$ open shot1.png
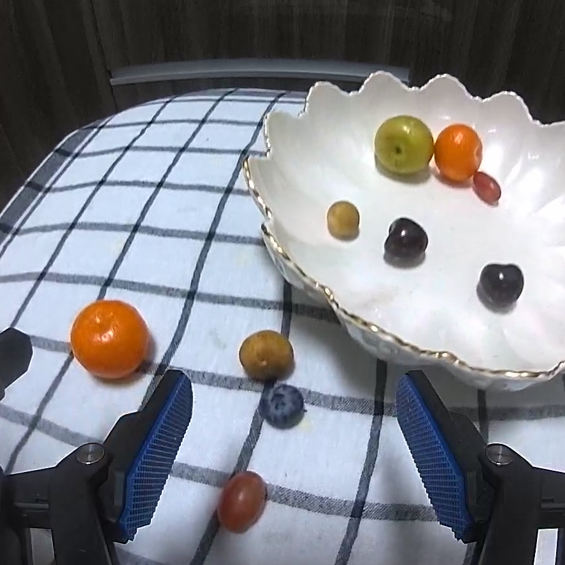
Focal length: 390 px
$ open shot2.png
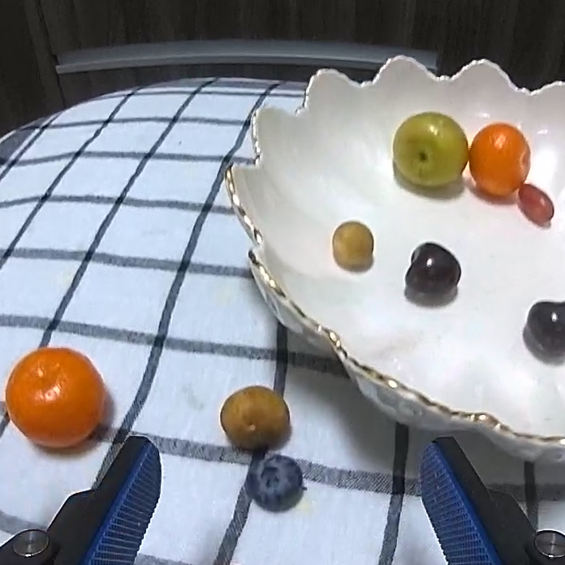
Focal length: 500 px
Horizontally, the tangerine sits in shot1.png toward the left.
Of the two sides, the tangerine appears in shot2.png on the left.
